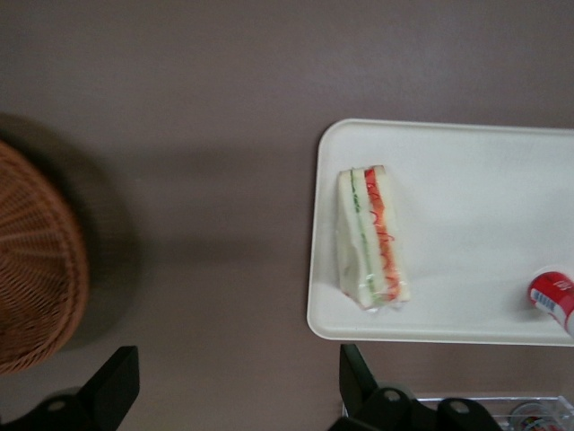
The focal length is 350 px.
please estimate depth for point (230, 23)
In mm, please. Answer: ~332 millimeters.
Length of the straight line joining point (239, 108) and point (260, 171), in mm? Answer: ~68 millimeters.
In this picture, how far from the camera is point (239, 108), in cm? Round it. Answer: ~36 centimeters.
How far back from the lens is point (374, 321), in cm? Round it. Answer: ~43 centimeters.
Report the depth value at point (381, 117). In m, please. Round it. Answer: ~0.36 meters.
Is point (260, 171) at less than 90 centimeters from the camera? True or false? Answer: True.
